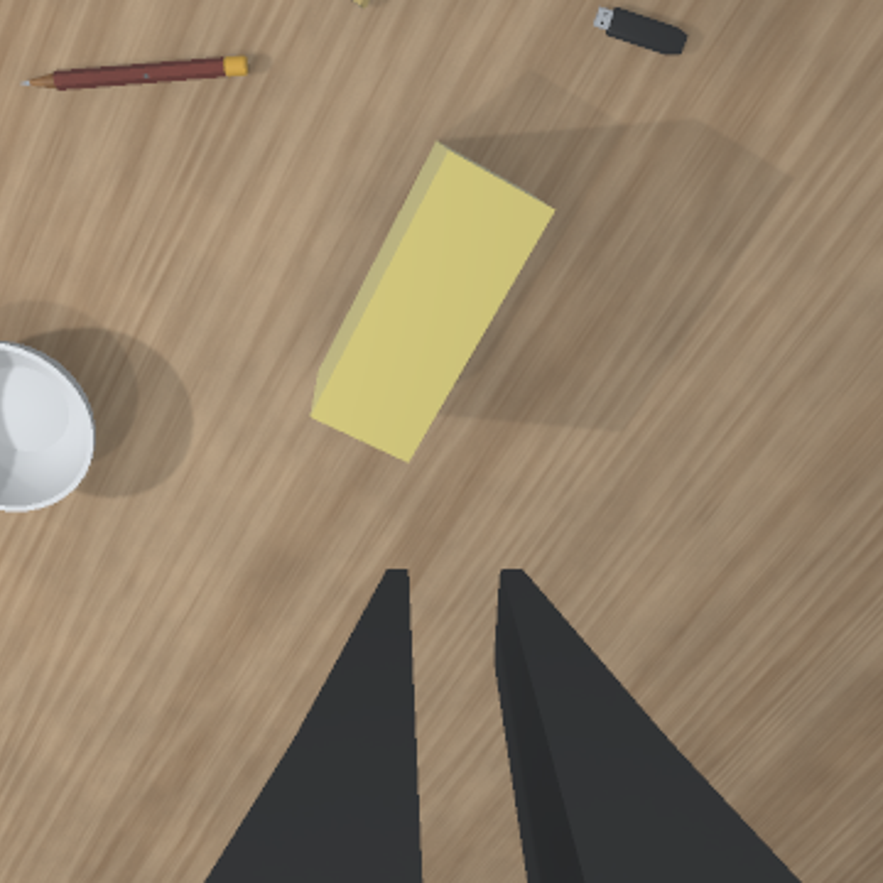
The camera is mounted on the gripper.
For the TCP to aim directly at the plug at (641, 30), the required in-plane correction is 0.106 m to the right and 0.095 m up.
In the gripper frame, the vertical correction needed to align with the pencil at (143, 74) is 0.077 m up.
To be level with the plug at (641, 30), the gripper must still advance 0.318 m.
